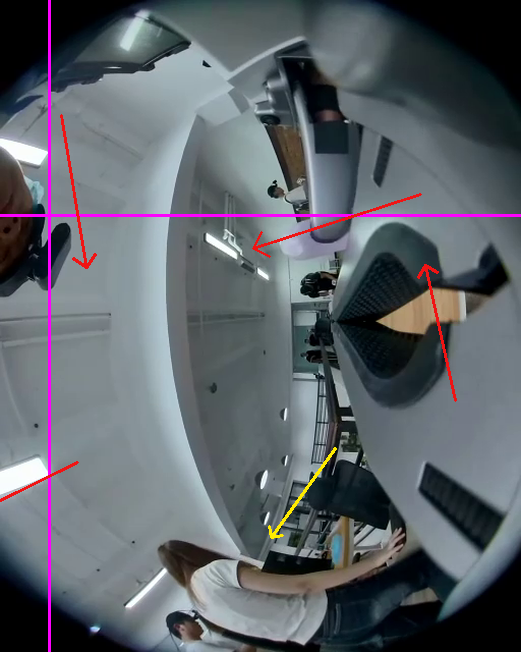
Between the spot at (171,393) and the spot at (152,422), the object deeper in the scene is the spot at (152,422).
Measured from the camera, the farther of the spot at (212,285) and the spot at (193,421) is the spot at (212,285).
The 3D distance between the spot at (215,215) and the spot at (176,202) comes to 2.17 m.
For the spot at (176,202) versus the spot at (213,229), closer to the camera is the spot at (176,202).
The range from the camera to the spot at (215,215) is 2.81 m.
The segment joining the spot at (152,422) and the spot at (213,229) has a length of 3.34 m.
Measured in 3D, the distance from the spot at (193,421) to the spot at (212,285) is 2.48 m.
